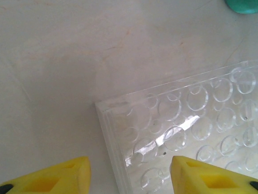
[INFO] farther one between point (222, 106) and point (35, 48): Point (222, 106).
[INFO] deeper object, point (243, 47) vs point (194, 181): Point (243, 47).
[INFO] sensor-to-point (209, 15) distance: 0.134 metres.
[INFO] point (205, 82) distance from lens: 0.140 metres.
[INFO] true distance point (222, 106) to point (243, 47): 0.052 metres.
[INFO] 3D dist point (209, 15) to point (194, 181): 0.123 metres.
